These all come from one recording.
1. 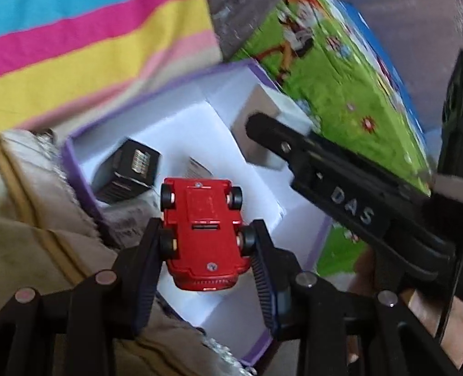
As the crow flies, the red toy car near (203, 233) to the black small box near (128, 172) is 14 cm.
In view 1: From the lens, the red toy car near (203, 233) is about 11 cm away.
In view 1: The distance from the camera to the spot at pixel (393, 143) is 56 cm.
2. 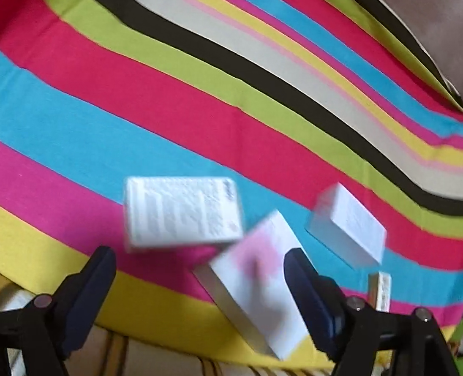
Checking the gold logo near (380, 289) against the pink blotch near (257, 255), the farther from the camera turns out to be the gold logo.
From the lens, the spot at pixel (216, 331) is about 17 cm away.
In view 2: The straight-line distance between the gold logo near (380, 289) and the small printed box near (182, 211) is 24 cm.
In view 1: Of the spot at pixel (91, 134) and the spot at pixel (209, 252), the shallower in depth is the spot at pixel (209, 252).
